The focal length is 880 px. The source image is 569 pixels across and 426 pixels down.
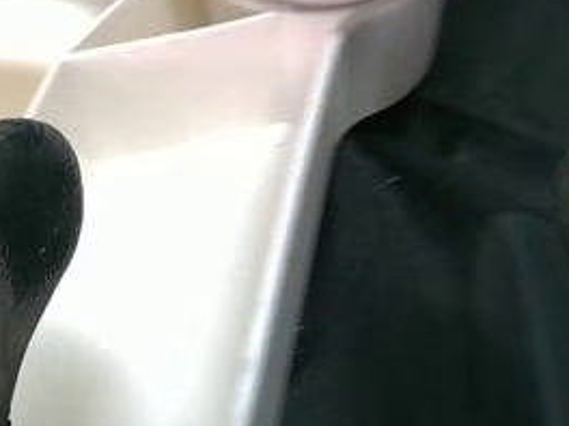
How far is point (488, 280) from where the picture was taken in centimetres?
18.9

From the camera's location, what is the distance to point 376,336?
183mm

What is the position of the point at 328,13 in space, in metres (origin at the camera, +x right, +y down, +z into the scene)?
(0.009, -0.042, 0.184)

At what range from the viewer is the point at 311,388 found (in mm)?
177

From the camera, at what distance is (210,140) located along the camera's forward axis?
0.190 m

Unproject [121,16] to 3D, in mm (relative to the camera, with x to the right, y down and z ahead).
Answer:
(-36, -44, 190)

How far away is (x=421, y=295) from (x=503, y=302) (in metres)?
0.017

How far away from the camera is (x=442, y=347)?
18.1 cm

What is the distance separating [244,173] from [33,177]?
100 mm

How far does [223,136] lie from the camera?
191 millimetres

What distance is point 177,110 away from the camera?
0.185 m

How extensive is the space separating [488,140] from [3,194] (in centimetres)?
15.1

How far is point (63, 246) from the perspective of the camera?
94 mm

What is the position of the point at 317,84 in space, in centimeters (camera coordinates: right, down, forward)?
(0.7, -2.6, 17.9)

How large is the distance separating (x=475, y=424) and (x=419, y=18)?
0.286 ft

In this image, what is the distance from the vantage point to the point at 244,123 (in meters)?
0.192
